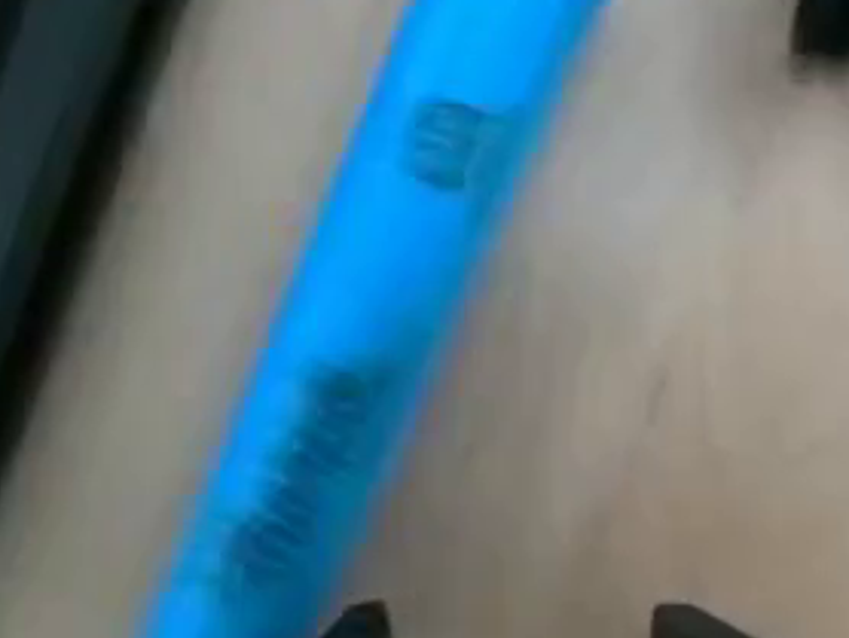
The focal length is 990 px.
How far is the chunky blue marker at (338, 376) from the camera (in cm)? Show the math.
Real size ≈ 1.6 cm
Opposite edges: (267, 346), (416, 410)
Size in pixels = √((416 − 267)² + (410 − 346)²) = 162 px
Distance = focal length × real size / size in pixels = 990 × 1.6 / 162 = 9.8 cm
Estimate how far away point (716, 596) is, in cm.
11.0
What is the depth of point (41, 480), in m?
0.107
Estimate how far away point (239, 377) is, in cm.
10.6
